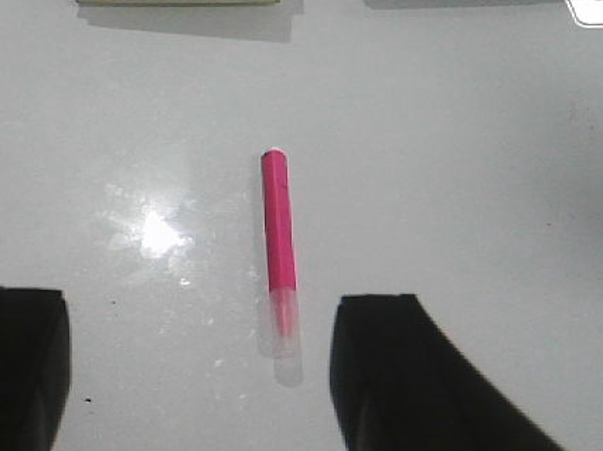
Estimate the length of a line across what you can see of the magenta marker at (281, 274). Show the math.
Real size ~ 12.5 cm
Endpoints: (273, 149), (287, 356)
Apparent size = sqrt((287 - 273)**2 + (356 - 149)**2) = 207 px
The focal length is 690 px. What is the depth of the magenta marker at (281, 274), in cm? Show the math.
Depth = focal length * real size / apparent size = 690 * 12.5 / 207 = 41.7 cm
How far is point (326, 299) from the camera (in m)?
0.389
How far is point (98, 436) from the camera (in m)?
0.350
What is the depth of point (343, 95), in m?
0.471
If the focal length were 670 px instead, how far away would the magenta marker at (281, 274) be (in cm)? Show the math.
Depth = focal length * real size / apparent size = 670 * 12.5 / 207 = 40.5 cm
